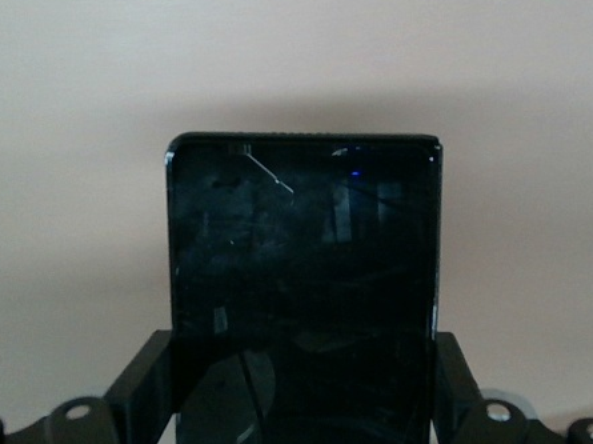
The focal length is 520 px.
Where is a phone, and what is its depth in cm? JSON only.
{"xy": [303, 236], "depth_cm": 13.1}
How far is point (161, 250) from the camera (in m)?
0.30
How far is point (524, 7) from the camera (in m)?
0.29
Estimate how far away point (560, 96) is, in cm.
30.9
